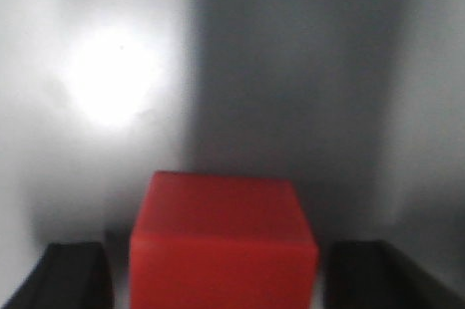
I want to touch the red block located at (225, 253). How should I move, in my own frame? Answer: right: 0.2 centimetres, then up: 1.8 centimetres, then back: 2.1 centimetres
